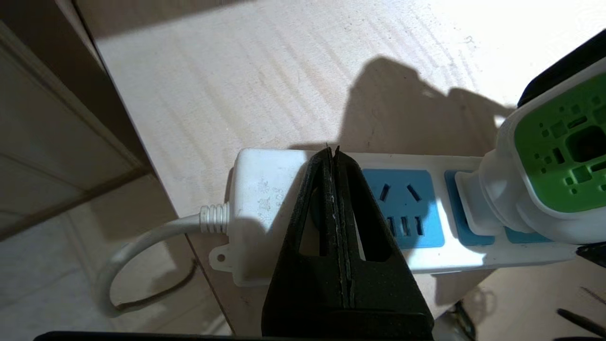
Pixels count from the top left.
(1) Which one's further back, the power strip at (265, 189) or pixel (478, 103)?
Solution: Pixel (478, 103)
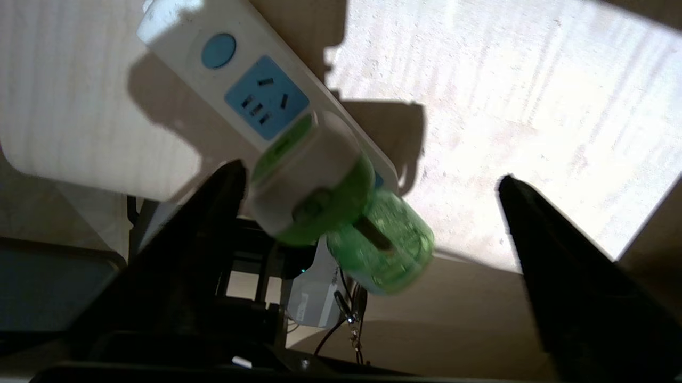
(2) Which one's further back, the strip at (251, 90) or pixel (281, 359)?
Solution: Pixel (281, 359)
